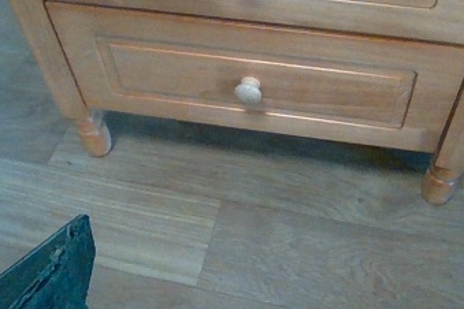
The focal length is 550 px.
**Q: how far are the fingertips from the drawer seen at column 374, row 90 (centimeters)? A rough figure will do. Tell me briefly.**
Around 44 cm, I'd say.

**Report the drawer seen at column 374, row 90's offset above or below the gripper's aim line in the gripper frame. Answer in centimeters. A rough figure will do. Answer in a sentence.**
Move the gripper 18 cm down.

